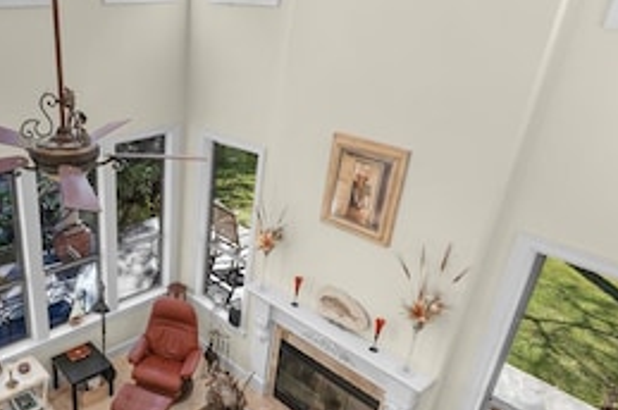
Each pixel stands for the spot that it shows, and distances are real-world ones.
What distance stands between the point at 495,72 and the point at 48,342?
489 centimetres

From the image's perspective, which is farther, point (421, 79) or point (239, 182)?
point (239, 182)

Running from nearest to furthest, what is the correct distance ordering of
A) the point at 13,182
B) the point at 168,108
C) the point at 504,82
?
1. the point at 504,82
2. the point at 13,182
3. the point at 168,108

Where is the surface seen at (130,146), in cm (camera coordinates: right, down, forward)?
(-196, -64, 626)

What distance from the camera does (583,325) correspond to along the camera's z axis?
340 inches

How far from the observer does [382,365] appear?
5275 millimetres

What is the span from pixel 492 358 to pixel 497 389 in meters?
0.49

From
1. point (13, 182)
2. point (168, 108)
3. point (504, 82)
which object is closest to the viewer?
point (504, 82)

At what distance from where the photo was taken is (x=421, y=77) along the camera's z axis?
187 inches

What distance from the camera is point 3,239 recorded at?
215 inches

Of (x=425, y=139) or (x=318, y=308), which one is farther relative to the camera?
(x=318, y=308)

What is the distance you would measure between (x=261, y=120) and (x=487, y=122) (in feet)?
7.08

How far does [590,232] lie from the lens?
4366 mm

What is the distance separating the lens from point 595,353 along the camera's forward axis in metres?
8.44

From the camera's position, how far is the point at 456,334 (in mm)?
5032

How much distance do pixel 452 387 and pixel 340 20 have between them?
305 cm

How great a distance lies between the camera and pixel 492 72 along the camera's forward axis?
444cm

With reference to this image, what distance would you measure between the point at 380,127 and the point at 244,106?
62.5 inches

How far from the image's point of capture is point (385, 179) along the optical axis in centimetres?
509

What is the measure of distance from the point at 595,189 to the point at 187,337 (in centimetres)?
401

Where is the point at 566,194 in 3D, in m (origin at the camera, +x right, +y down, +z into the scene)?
(1.52, -0.05, 4.42)

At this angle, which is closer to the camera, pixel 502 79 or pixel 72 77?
pixel 502 79

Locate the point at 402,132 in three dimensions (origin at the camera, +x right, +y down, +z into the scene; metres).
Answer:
(0.61, -0.54, 4.93)
